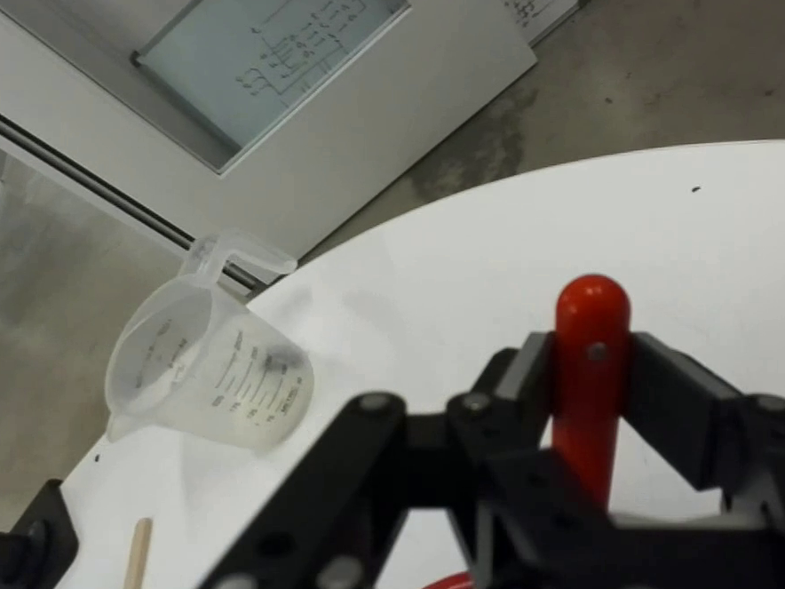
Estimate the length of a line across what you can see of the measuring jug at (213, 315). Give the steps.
Actual span ≈ 11.3 cm
Endpoints: (205, 438), (219, 236)
Span in pixels = √((219 − 205)² + (438 − 236)²) = 202 px
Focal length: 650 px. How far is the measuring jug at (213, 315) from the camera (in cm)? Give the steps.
Distance from the camera = focal length × actual span / span in pixels = 650 × 11.3 / 202 = 36.4 cm
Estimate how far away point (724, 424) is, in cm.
12.2
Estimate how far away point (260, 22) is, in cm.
142.7
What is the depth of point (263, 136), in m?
1.513
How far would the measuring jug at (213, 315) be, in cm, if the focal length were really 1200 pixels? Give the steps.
Distance from the camera = focal length × actual span / span in pixels = 1200 × 11.3 / 202 = 67.1 cm
